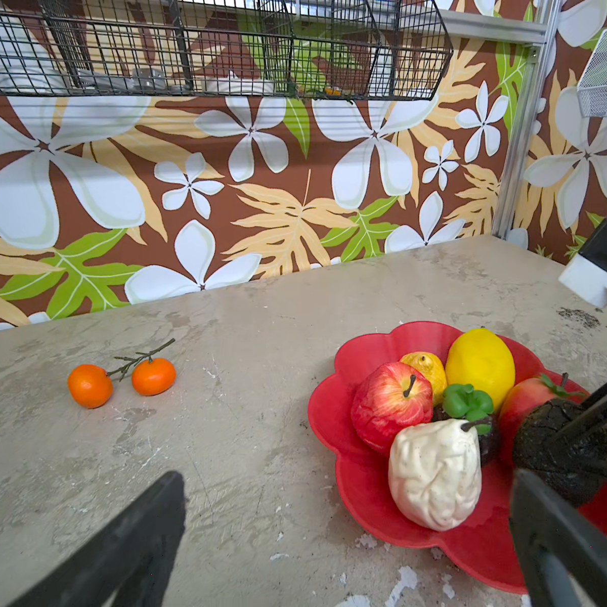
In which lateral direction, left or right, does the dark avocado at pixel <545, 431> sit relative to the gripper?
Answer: To bring the tool in line with the dark avocado at pixel <545, 431>, nudge it right.
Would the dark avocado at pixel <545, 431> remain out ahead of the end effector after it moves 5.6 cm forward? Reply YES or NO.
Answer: YES
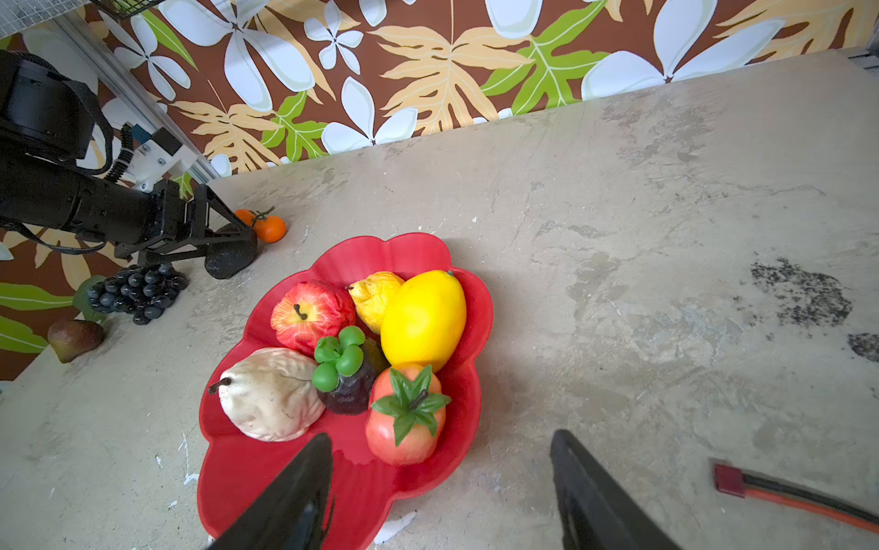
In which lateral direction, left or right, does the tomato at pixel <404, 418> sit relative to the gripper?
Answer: To bring the tool in line with the tomato at pixel <404, 418>, nudge it left.
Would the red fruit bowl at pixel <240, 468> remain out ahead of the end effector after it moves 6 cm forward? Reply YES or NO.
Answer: YES
